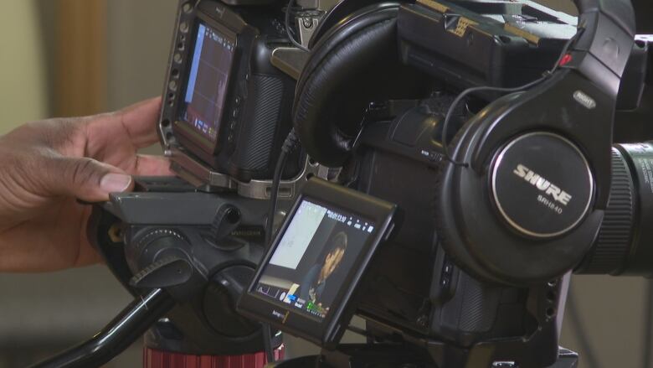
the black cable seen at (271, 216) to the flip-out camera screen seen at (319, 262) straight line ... 15.2cm
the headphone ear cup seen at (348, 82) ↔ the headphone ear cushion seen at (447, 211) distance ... 14.9cm
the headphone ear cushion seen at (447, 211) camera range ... 86.4cm
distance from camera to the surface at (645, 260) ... 100.0cm
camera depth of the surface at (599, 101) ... 87.6cm
